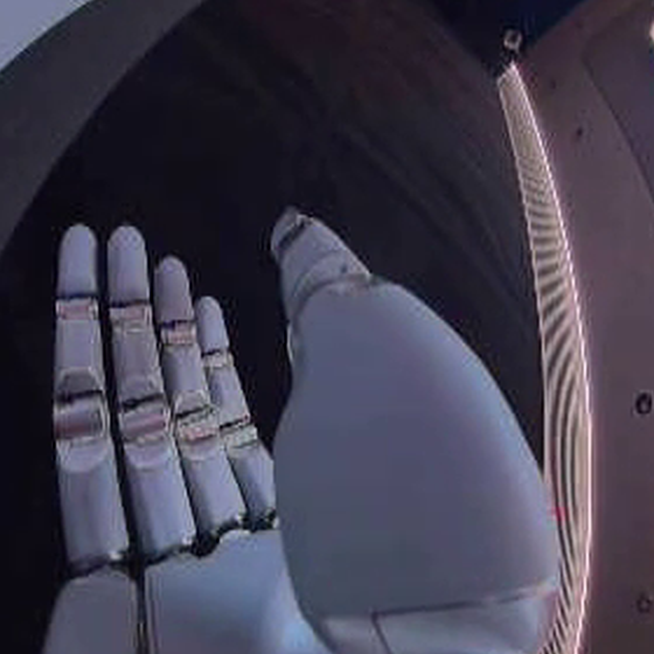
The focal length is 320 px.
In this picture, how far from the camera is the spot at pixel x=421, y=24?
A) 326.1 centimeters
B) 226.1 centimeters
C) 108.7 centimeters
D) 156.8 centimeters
D
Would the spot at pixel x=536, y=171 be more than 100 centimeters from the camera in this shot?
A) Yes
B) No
A
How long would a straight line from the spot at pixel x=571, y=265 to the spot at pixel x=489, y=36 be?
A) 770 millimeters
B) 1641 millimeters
B
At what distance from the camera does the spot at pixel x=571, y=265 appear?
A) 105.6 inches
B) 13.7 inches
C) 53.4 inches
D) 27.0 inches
C
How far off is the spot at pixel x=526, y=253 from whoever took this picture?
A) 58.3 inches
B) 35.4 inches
A
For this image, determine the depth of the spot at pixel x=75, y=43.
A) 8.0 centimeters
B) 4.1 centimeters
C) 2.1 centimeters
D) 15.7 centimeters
D
